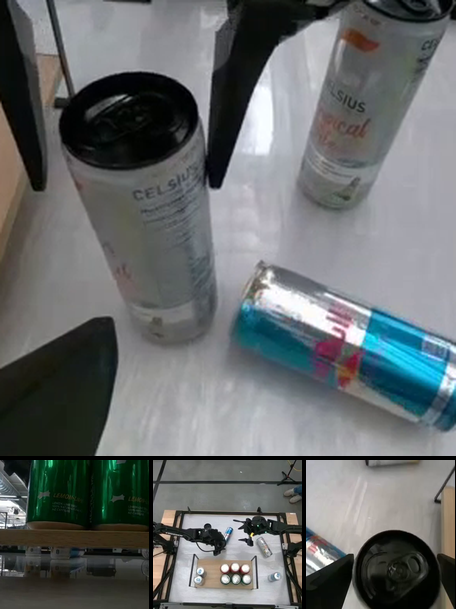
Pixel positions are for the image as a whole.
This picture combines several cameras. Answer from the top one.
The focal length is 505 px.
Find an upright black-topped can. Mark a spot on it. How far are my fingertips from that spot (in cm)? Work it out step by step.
Where the fingertips would meet: at (289, 346), depth ≈ 10.9 cm
Upright black-topped can: at (142, 199), depth ≈ 19.5 cm
Ahead = object depth - fingertip depth = 19.5 - 10.9 = 8.6 cm
Right of the fingertips ≈ -4.8 cm
Down from the fingertips ≈ -4.2 cm
Total distance = √(ahead² + right² + down²) = √(8.6² + (-4.8)² + (-4.2)²) = 10.7 cm
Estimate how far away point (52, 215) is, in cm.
36.5
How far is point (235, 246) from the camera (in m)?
0.364
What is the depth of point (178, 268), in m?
0.239
